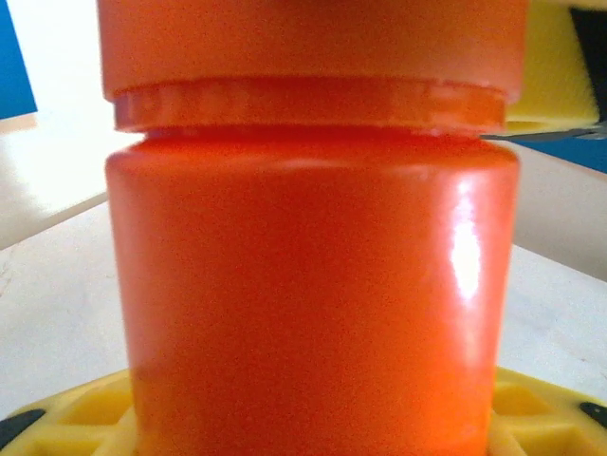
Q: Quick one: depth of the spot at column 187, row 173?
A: ~0.045 metres
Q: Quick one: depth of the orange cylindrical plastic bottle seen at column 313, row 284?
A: ~0.046 metres
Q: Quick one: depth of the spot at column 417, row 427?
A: ~0.051 metres
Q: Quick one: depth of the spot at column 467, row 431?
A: ~0.055 metres
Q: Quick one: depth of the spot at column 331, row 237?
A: ~0.044 metres
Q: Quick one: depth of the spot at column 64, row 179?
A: ~0.450 metres
